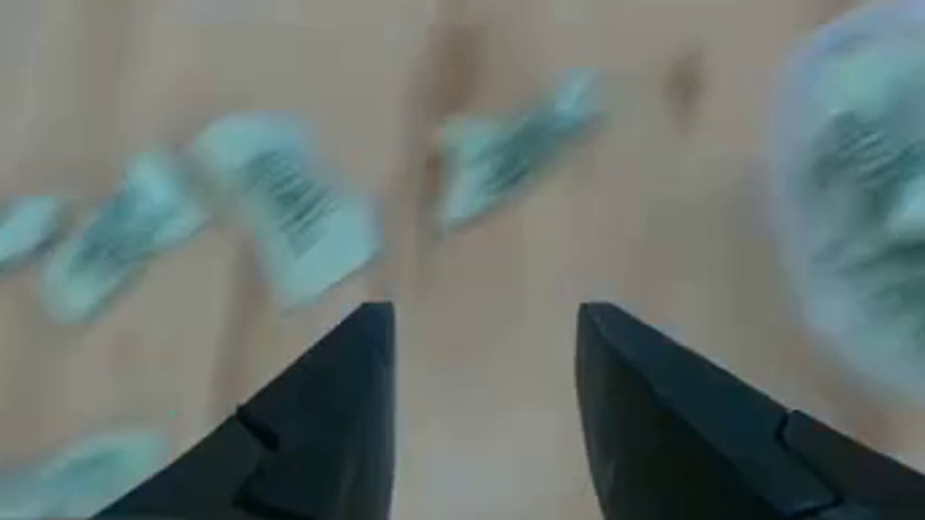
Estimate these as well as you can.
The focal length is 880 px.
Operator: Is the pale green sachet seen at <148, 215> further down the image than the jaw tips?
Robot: no
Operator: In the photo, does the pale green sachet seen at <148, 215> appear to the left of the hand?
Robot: yes
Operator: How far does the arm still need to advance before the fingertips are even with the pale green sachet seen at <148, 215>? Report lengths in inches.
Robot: 5.9
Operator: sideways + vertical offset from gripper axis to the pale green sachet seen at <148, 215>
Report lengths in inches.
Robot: left by 3.6 / down by 1.6
